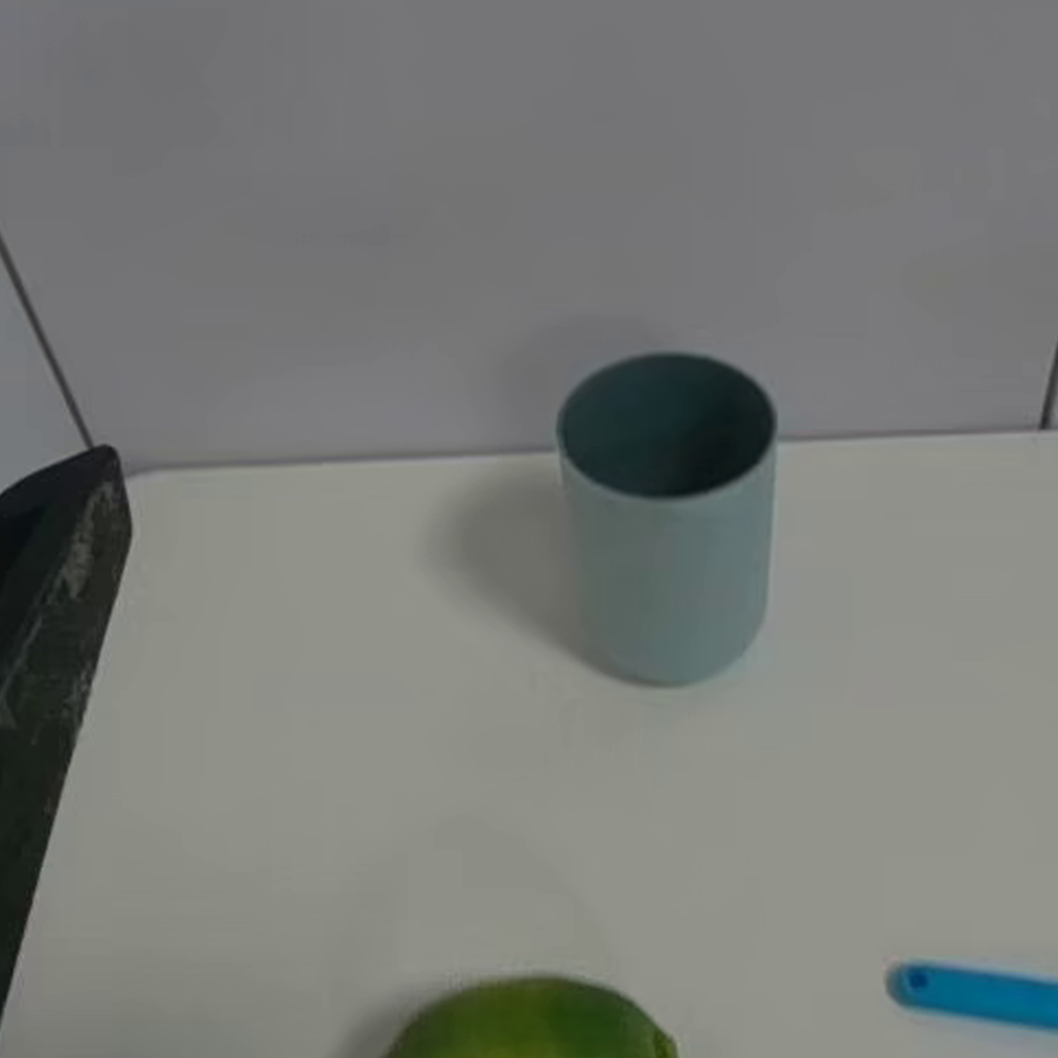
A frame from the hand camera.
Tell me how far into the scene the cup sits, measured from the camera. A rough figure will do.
50 centimeters
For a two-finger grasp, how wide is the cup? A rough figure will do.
6 centimeters
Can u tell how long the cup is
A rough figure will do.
12 centimeters
